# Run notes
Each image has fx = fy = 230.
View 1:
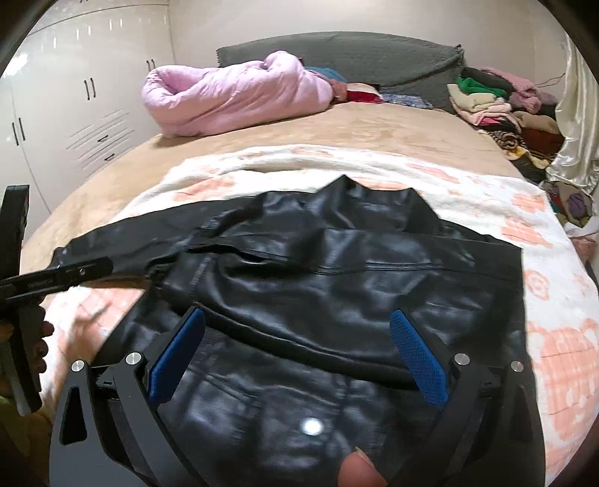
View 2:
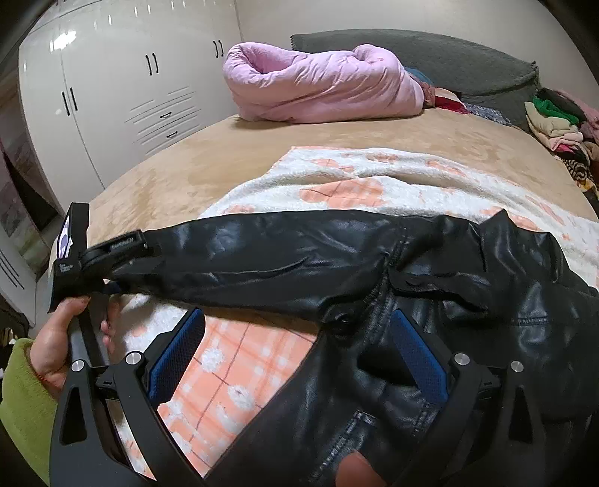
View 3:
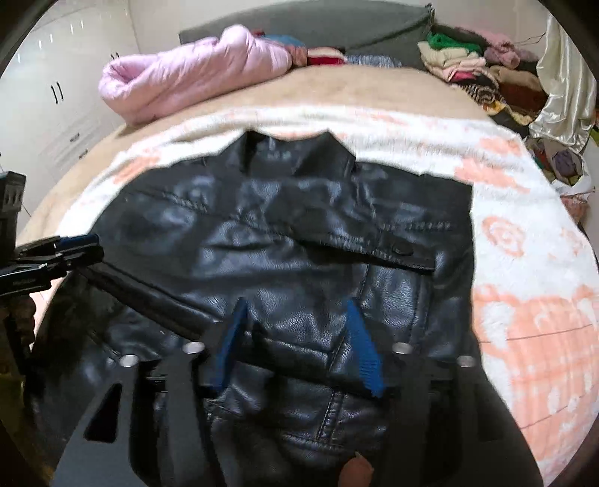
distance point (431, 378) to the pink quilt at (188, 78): 103.3 centimetres.
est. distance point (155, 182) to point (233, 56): 80.7 centimetres.
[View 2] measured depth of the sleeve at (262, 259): 26.5 centimetres.
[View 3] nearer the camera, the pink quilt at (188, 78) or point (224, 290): Point (224, 290).
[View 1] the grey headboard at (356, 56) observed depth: 131.2 centimetres.
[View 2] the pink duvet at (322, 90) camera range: 69.1 centimetres.
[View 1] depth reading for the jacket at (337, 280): 22.7 centimetres.
